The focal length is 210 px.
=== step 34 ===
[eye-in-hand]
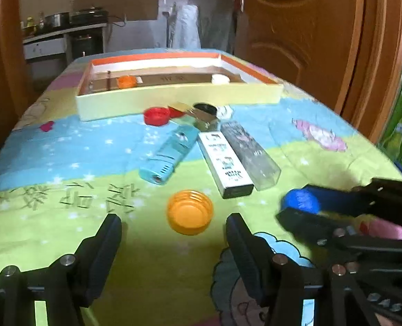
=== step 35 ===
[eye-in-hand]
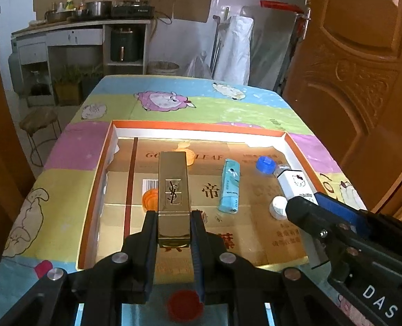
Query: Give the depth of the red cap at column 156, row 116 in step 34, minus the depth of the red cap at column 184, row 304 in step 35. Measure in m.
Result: 0.079 m
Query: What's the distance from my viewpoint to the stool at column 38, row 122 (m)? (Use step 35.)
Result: 0.889 m
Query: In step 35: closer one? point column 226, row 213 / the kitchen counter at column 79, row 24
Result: point column 226, row 213
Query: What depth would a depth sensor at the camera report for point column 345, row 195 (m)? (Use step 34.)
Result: 0.130 m
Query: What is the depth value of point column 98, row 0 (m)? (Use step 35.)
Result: 1.356 m
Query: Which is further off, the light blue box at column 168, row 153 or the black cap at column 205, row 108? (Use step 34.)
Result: the black cap
